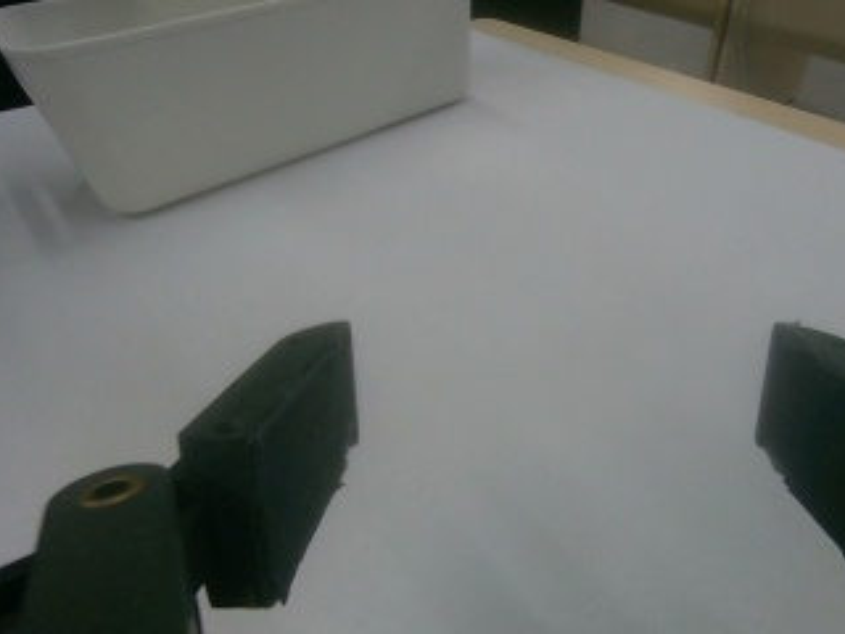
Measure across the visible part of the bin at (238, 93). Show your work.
Physical size ≈ 23.6 cm
Opposite edges: (38, 106), (439, 106)
Size in pixels = 439 − 38 = 401 px
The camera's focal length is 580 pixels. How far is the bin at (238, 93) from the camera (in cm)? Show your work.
Distance = focal length × physical size / size in pixels = 580 × 23.6 / 401 = 34.1 cm
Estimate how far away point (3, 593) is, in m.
0.057
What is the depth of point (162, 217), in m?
0.327
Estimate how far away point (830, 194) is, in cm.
34.4
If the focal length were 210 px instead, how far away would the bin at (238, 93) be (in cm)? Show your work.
Distance = focal length × physical size / size in pixels = 210 × 23.6 / 401 = 12.4 cm
